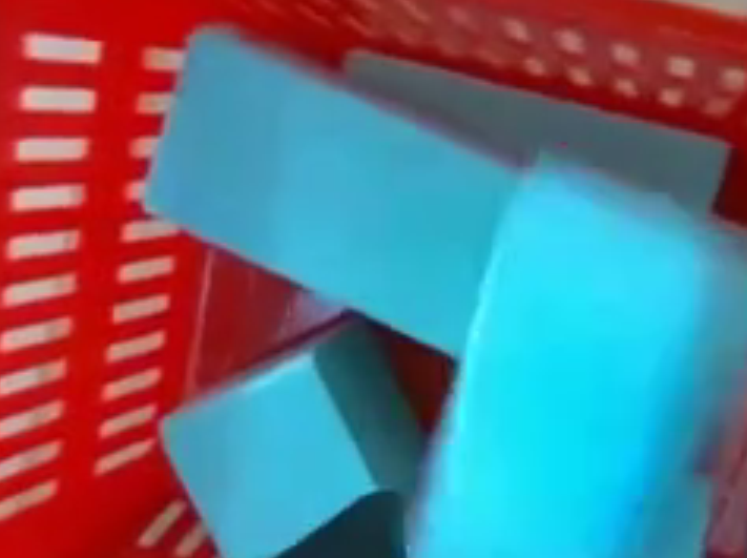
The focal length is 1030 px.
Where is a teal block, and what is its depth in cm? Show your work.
Position in the image: (291, 439)
Opposite edges: (191, 500), (402, 394)
Apparent span = sqrt((402 - 191)^2 + (500 - 394)^2) = 236 px
Real span ≈ 3.9 cm
Depth = focal length * real span / apparent span = 1030 * 3.9 / 236 = 17.0 cm
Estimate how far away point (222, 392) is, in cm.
16.1
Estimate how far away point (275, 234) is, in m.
0.150
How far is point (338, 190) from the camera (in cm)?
14.6
